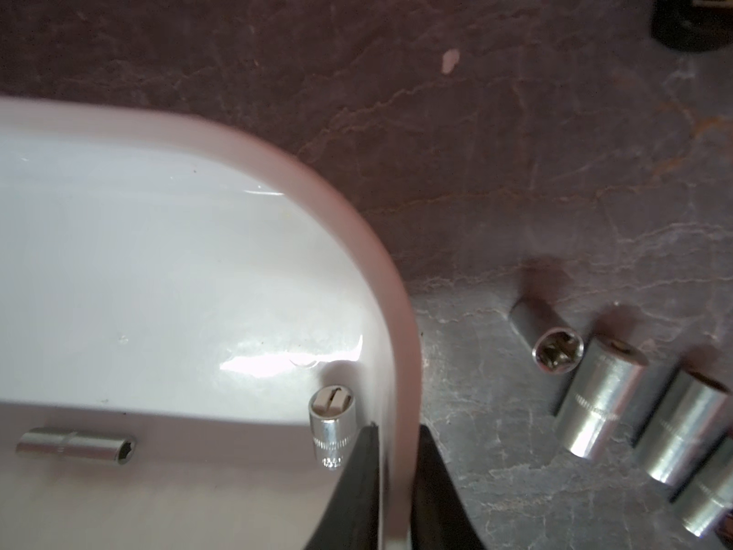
From where the camera stands, is point <26, 360> or point <576, 231> closer?

Point <576, 231>

Find a short socket. Give the pixel, then the depth in centimeters.

<332, 429>, 12.7 cm

Point to a long socket, then give the depth in centimeters.

<78, 445>, 15.2 cm

Is the gap between the camera and point <641, 261> smaller than 20 cm? Yes or no?

Yes

